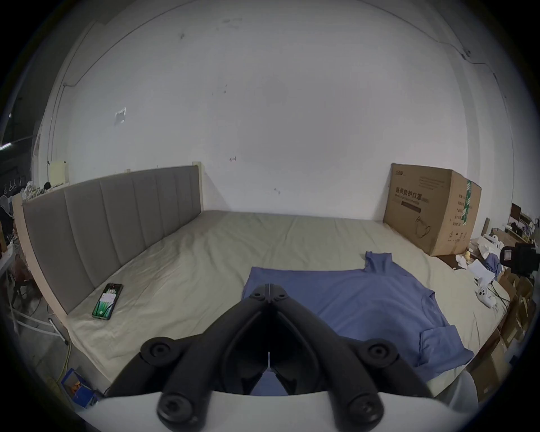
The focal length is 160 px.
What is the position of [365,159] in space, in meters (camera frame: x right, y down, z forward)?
(0.724, -0.434, 1.033)

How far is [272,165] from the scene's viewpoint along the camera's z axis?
3.628 feet

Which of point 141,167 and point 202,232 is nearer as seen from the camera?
point 202,232

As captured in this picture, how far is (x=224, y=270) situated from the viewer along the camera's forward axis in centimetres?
51.4

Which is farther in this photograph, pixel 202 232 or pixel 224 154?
pixel 224 154

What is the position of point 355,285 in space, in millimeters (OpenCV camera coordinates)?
(277, 225, 446)

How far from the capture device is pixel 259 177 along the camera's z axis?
1.137 meters

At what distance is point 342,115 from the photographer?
94.1 centimetres

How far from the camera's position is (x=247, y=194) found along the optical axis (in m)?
1.181

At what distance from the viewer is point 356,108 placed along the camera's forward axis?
0.906 metres

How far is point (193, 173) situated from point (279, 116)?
28.49 inches

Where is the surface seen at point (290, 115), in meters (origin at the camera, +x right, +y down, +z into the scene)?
(0.138, -0.716, 0.980)

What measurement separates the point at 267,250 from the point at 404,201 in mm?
1023

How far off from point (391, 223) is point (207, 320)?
1338 mm

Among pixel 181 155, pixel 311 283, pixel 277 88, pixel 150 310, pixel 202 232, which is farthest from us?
pixel 181 155

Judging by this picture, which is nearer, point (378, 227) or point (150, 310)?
point (150, 310)

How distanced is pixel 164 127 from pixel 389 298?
1.766 metres

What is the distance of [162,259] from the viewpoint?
0.532 m

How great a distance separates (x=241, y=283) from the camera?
0.462 metres

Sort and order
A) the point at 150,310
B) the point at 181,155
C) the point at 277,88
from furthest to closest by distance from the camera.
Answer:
the point at 181,155, the point at 277,88, the point at 150,310

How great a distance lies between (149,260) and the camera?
19.81 inches

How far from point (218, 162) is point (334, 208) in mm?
955

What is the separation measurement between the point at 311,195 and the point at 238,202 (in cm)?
55.5
